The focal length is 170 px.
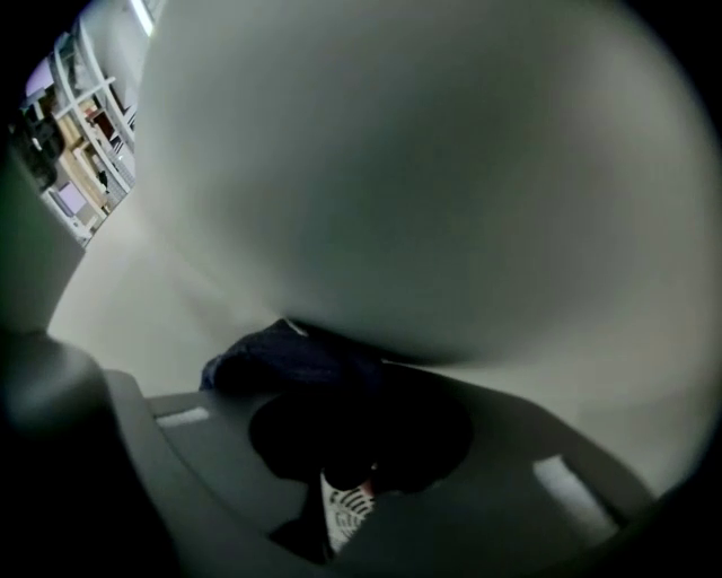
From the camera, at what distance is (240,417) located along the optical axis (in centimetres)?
5.1

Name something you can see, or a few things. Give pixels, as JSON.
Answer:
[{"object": "dark cloth", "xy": [288, 360]}]

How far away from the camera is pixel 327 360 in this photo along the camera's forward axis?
0.301 ft

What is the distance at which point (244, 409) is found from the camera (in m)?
0.057

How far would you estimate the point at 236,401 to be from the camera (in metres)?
0.061
